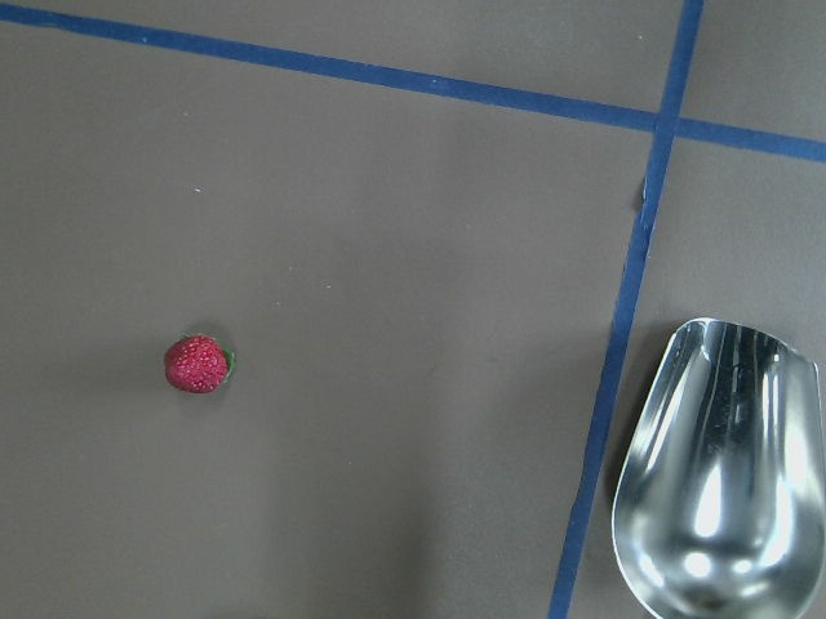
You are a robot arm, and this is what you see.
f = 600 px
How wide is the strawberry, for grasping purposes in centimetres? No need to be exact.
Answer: The strawberry: about 3 centimetres.
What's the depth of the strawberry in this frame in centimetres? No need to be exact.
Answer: That's 31 centimetres.
